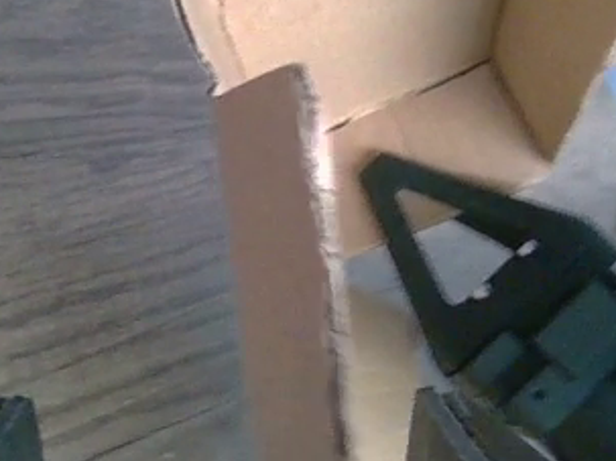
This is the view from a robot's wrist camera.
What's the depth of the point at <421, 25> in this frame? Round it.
The depth is 10 inches.
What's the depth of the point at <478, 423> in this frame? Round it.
The depth is 3 inches.
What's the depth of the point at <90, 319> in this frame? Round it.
The depth is 13 inches.
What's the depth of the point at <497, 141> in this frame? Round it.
The depth is 12 inches.
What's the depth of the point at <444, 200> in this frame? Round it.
The depth is 12 inches.
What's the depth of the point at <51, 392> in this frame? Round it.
The depth is 12 inches.
